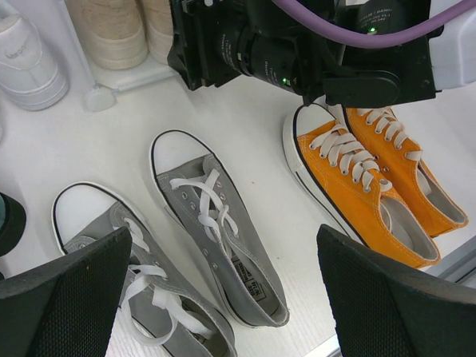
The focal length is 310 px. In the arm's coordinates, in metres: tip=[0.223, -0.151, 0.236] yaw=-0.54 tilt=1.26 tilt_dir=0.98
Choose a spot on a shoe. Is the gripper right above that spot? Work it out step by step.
Shoe: pixel (331, 164)
Going straight down, the gripper lands at: (199, 282)
Gap right in the image ≈ 0.156 m
Gap up in the image ≈ 0.137 m
Image right, in the arm's axes = (cos(yaw), sin(yaw)) = (cos(-0.54), sin(-0.54)) = (0.858, -0.514)
Image up, in the arm's axes = (-sin(yaw), cos(yaw)) = (0.514, 0.858)
Move = gap right · image right + gap up · image up = 0.156 · (0.858, -0.514) + 0.137 · (0.514, 0.858) = (0.204, 0.037) m
Goal = tip + move = (0.223, -0.151) + (0.204, 0.037) = (0.427, -0.114) m
Distance to move = √(0.204² + 0.037²) = 0.207 m
Lined up (within 0.02 m)? 0.207 ≥ 0.02, so no
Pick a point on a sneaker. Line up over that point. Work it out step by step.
Sneaker: pixel (198, 192)
Going straight down, the gripper lands at: (199, 282)
Gap right in the image ≈ -0.006 m
Gap up in the image ≈ 0.085 m
Image right, in the arm's axes = (cos(yaw), sin(yaw)) = (cos(-0.54), sin(-0.54)) = (0.858, -0.514)
Image up, in the arm's axes = (-sin(yaw), cos(yaw)) = (0.514, 0.858)
Move = gap right · image right + gap up · image up = -0.006 · (0.858, -0.514) + 0.085 · (0.514, 0.858) = (0.039, 0.076) m
Goal = tip + move = (0.223, -0.151) + (0.039, 0.076) = (0.262, -0.075) m
Distance to move = √(0.039² + 0.076²) = 0.085 m
Lined up before moving (within 0.02 m)? 0.085 ≥ 0.02, so no
